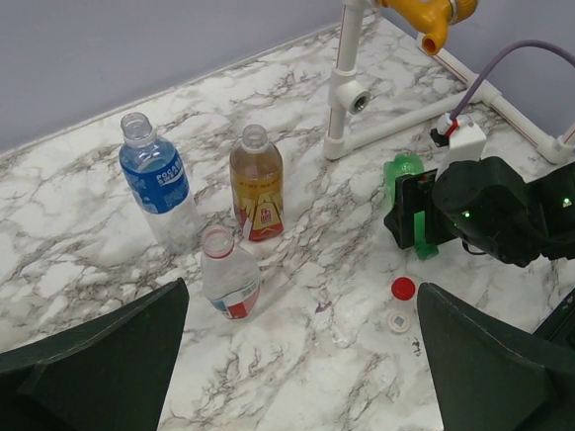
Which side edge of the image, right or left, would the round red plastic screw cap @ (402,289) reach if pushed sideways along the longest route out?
Left

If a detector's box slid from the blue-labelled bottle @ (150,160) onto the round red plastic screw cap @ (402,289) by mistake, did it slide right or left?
Right

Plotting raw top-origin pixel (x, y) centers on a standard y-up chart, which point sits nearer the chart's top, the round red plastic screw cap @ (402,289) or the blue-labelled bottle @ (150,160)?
The round red plastic screw cap

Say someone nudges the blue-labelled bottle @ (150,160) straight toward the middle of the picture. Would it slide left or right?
Right

